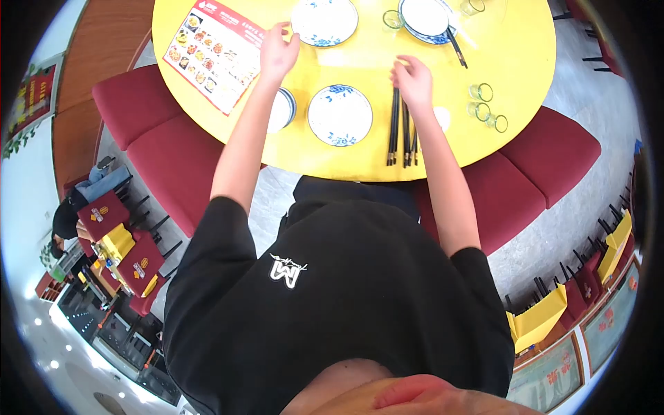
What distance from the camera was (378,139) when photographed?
0.544 meters

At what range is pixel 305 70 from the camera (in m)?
0.483

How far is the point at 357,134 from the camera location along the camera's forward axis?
0.528m

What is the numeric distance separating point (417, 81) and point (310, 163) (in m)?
0.384

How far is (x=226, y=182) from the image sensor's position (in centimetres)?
32.7

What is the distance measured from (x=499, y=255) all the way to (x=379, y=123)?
6.052ft

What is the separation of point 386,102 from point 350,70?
0.409 ft

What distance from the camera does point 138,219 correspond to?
5.430 feet

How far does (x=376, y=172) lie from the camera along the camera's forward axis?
594 millimetres

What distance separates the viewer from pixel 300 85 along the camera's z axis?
19.93 inches

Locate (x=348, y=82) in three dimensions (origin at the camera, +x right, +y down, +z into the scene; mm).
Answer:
(61, -303, 477)

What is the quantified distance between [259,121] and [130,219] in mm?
2336

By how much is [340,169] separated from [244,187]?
0.327 m

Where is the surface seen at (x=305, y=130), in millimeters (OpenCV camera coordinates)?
(-51, -196, 567)

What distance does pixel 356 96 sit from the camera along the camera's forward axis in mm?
475

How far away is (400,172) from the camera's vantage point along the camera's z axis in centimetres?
58.6

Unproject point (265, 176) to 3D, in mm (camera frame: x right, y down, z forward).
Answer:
(-416, -176, 1449)
